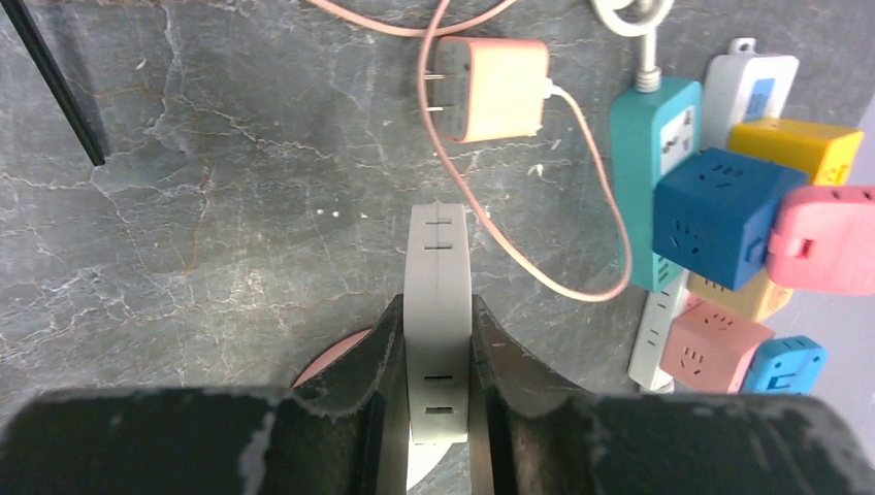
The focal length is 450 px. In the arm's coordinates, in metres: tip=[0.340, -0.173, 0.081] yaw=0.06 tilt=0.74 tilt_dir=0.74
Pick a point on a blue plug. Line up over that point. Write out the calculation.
Blue plug: pixel (654, 118)
Spot straight below the gripper: (347, 235)
Gap right in the image ≈ 0.178 m
Gap up in the image ≈ 0.039 m
Image right, in the arm's axes = (cos(yaw), sin(yaw)) = (cos(0.06), sin(0.06)) = (0.998, 0.060)
Image up, in the arm's axes = (-sin(yaw), cos(yaw)) = (-0.060, 0.998)
Move = gap right · image right + gap up · image up = 0.178 · (0.998, 0.060) + 0.039 · (-0.060, 0.998) = (0.175, 0.050) m
Target = tip + move = (0.340, -0.173) + (0.175, 0.050) = (0.515, -0.123) m
Distance to move = √(0.175² + 0.050²) = 0.182 m
Already lined up (within 0.02 m)? 0.182 ≥ 0.02, so no
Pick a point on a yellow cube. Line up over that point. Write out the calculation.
Yellow cube: pixel (809, 146)
Spot straight below the gripper: (347, 235)
Gap right in the image ≈ 0.281 m
Gap up in the image ≈ 0.017 m
Image right, in the arm's axes = (cos(yaw), sin(yaw)) = (cos(0.06), sin(0.06)) = (0.998, 0.060)
Image up, in the arm's axes = (-sin(yaw), cos(yaw)) = (-0.060, 0.998)
Move = gap right · image right + gap up · image up = 0.281 · (0.998, 0.060) + 0.017 · (-0.060, 0.998) = (0.279, 0.034) m
Target = tip + move = (0.340, -0.173) + (0.279, 0.034) = (0.619, -0.139) m
Distance to move = √(0.279² + 0.034²) = 0.281 m
Already lined up (within 0.02 m)? 0.281 ≥ 0.02, so no
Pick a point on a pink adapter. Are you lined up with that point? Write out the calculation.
Pink adapter: pixel (821, 241)
Spot straight below the gripper: (347, 235)
Gap right in the image ≈ 0.223 m
Gap up in the image ≈ -0.020 m
Image right, in the arm's axes = (cos(yaw), sin(yaw)) = (cos(0.06), sin(0.06)) = (0.998, 0.060)
Image up, in the arm's axes = (-sin(yaw), cos(yaw)) = (-0.060, 0.998)
Move = gap right · image right + gap up · image up = 0.223 · (0.998, 0.060) + (-0.020) · (-0.060, 0.998) = (0.224, -0.007) m
Target = tip + move = (0.340, -0.173) + (0.224, -0.007) = (0.564, -0.180) m
Distance to move = √(0.224² + (-0.007)²) = 0.224 m
Lined up (within 0.02 m)? 0.224 ≥ 0.02, so no
